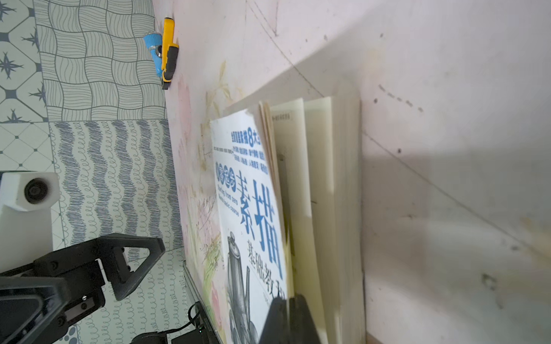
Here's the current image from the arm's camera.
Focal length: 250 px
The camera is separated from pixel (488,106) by 7.0 centimetres.
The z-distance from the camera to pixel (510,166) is 6.8 centimetres.
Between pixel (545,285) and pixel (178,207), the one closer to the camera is pixel (545,285).
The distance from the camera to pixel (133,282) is 27.9 centimetres.
